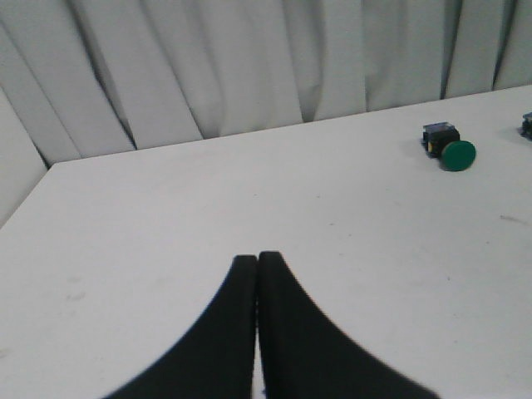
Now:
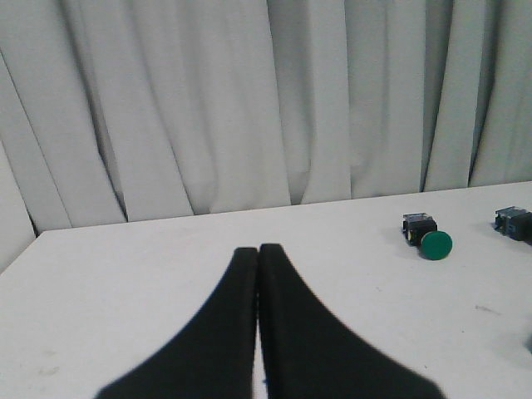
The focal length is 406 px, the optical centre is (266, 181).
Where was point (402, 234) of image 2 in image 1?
[422, 146]
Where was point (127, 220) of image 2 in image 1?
[136, 148]
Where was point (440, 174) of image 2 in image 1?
[462, 78]
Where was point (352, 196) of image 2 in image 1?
[368, 108]
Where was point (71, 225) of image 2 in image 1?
[81, 156]
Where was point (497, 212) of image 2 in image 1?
[524, 116]
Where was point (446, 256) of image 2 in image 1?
[470, 166]
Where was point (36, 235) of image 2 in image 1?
[47, 167]
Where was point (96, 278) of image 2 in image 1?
[112, 209]
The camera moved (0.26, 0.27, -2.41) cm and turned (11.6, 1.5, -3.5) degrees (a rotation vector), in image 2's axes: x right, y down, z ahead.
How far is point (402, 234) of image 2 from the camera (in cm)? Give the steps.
In image 1: (422, 146)
Lens distortion: small
With the camera's turn undone = (422, 146) rotated by (-11.6, -1.5, 3.5) degrees = (410, 238)
Disparity in x = 410 − 402 = 8 px, too small to triangulate
Estimated depth ≈ 57.6 cm
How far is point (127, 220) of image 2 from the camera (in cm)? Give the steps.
In image 1: (136, 148)
Lens distortion: small
With the camera's turn undone = (136, 148) rotated by (-11.6, -1.5, 3.5) degrees = (124, 222)
Disparity in x = 124 − 127 = -3 px, too small to triangulate
Estimated depth ≈ 69.5 cm
